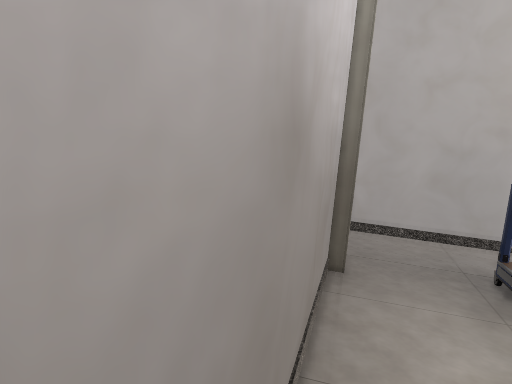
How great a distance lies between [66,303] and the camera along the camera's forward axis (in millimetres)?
169

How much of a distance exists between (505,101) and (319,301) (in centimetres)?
257.9

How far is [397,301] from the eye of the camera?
6.416ft

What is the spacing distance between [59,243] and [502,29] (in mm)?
3895

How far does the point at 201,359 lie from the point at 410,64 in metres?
3.543

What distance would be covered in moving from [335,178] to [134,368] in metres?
1.998

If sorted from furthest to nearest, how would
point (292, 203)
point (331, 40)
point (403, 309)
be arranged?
point (403, 309)
point (331, 40)
point (292, 203)

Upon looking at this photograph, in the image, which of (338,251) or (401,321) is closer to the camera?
(401,321)

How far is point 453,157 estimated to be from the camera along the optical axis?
10.834 feet

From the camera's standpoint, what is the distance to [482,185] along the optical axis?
3.263 m

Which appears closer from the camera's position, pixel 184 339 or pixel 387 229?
pixel 184 339

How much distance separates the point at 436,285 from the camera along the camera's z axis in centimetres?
225.4

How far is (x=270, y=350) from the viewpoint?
71.0 cm

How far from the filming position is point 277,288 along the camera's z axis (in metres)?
0.704

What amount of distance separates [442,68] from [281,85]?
3.287 metres

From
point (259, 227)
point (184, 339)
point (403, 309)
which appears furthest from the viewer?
point (403, 309)

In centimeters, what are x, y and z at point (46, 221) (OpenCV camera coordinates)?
(-8.6, 1.2, 15.3)

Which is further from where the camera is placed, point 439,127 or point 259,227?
point 439,127

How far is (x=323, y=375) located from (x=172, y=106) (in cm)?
125.9

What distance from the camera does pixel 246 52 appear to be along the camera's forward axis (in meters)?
0.369

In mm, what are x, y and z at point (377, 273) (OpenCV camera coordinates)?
(780, 523, 2383)

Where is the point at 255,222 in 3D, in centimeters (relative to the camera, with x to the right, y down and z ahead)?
(-0.1, 4.0, 48.4)

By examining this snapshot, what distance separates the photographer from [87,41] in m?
0.163
